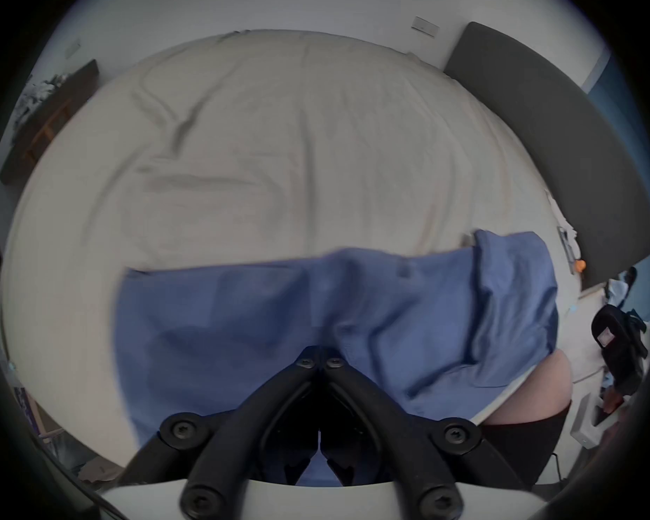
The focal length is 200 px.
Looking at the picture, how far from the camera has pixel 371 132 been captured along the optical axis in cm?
21.9

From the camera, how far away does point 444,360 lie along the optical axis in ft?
0.480

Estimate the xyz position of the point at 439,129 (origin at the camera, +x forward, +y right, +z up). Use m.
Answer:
(0.274, 0.210, 0.237)

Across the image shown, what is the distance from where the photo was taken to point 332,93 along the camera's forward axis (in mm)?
247

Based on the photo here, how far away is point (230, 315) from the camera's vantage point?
0.383 ft

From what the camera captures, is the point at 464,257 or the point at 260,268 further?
the point at 464,257

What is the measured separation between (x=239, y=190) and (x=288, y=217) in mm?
51

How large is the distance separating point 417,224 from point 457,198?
0.094m

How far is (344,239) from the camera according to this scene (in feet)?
0.509

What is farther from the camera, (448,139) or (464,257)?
(448,139)

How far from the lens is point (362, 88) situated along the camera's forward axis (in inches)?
10.94

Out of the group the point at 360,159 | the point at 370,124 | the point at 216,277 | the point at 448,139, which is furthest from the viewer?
the point at 448,139

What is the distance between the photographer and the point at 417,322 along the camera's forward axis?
145 millimetres

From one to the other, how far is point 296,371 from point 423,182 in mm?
223

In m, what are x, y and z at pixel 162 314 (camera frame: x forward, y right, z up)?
(0.106, -0.114, -0.038)

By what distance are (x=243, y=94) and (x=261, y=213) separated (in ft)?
0.761

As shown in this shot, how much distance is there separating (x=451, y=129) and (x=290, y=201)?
378mm

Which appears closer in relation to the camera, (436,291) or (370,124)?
(436,291)

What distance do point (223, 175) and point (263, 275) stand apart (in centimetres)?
10.5

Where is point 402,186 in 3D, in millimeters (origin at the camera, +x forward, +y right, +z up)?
(191, 82, 77)

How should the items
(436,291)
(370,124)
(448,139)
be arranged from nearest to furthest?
(436,291)
(370,124)
(448,139)

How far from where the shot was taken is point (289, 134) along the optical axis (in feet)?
0.625

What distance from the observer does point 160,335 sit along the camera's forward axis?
0.334 feet
